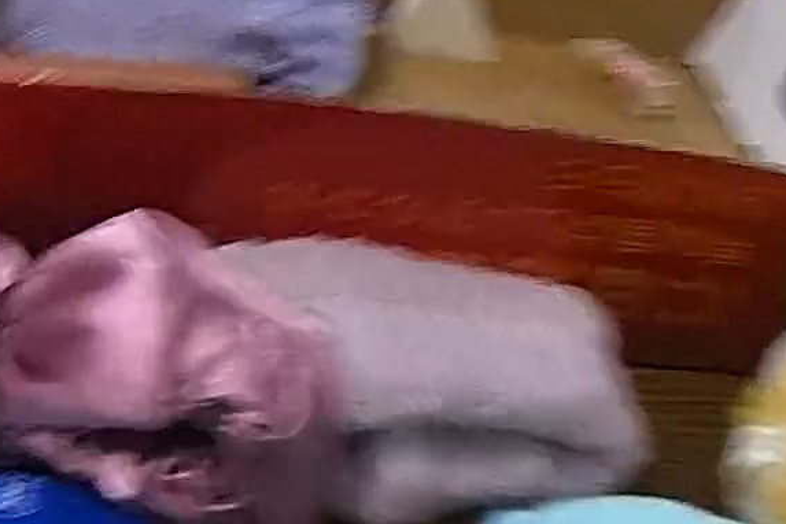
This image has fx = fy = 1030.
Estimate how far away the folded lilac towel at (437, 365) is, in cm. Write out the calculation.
Real size ≈ 5.7 cm
Edge pixels: (418, 258), (464, 509)
Size in pixels = √((464 - 418)² + (509 - 258)²) = 255 px
Distance from the camera = focal length × real size / size in pixels = 1030 × 5.7 / 255 = 23.0 cm
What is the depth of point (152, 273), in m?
0.167
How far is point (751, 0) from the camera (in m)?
0.435
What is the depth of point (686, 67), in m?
0.465
